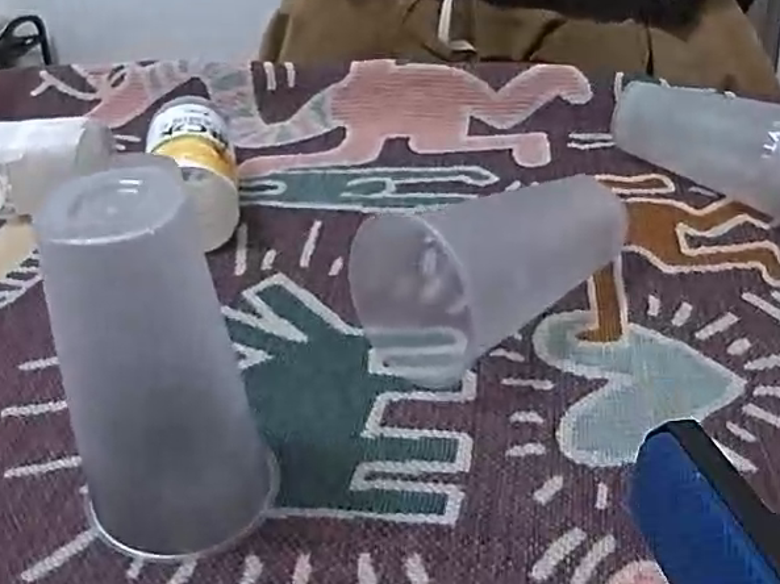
How wide is the translucent cup at x=182, y=476 from the gripper's point of view in cm?
=> 6.4 cm.
